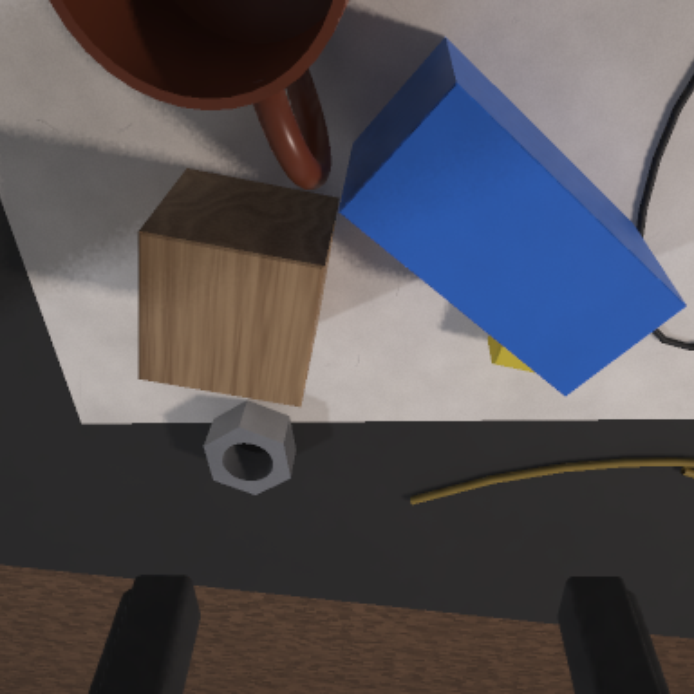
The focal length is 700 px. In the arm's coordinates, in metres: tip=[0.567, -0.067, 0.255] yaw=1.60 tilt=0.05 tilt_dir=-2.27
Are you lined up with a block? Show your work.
Block: at (503, 225)
Going straight down, the gripper lands at: (394, 217)
Error right in the picture ≈ 0.034 m
Error up in the picture ≈ 0.027 m
Picture right, in the arm's axes = (cos(yaw), sin(yaw)) = (cos(1.60), sin(1.60)) = (-0.029, 1.000)
Picture up, in the arm's axes = (-sin(yaw), cos(yaw)) = (-1.000, -0.029)
Move = error right × picture right + error up × picture up = 0.034 × (-0.029, 1.000) + 0.027 × (-1.000, -0.029) = (-0.028, 0.033) m
Goal = tip + move = (0.567, -0.067) + (-0.028, 0.033) = (0.539, -0.034) m
Length of the move = √((-0.028)² + 0.033²) = 0.043 m
Lined up (within 0.02 m)? 0.043 ≥ 0.02, so no
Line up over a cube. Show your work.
Cube: at (234, 286)
Going straight down, the gripper lands at: (394, 217)
Error right in the picture ≈ -0.053 m
Error up in the picture ≈ 0.001 m
Picture right, in the arm's axes = (cos(yaw), sin(yaw)) = (cos(1.60), sin(1.60)) = (-0.029, 1.000)
Picture up, in the arm's axes = (-sin(yaw), cos(yaw)) = (-1.000, -0.029)
Move = error right × picture right + error up × picture up = -0.053 × (-0.029, 1.000) + 0.001 × (-1.000, -0.029) = (0.001, -0.053) m
Goal = tip + move = (0.567, -0.067) + (0.001, -0.053) = (0.568, -0.120) m
Length of the move = √(0.001² + (-0.053)²) = 0.053 m
Lined up already (within 0.02 m)? 0.053 ≥ 0.02, so no
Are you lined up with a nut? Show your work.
Nut: at (246, 461)
Going straight down, the gripper lands at: (394, 217)
Error right in the picture ≈ -0.072 m
Error up in the picture ≈ -0.130 m
Picture right, in the arm's axes = (cos(yaw), sin(yaw)) = (cos(1.60), sin(1.60)) = (-0.029, 1.000)
Picture up, in the arm's axes = (-sin(yaw), cos(yaw)) = (-1.000, -0.029)
Move = error right × picture right + error up × picture up = -0.072 × (-0.029, 1.000) + (-0.130) × (-1.000, -0.029) = (0.132, -0.068) m
Goal = tip + move = (0.567, -0.067) + (0.132, -0.068) = (0.699, -0.135) m
Length of the move = √(0.132² + (-0.068)²) = 0.148 m
Lined up (within 0.02 m)? 0.148 ≥ 0.02, so no
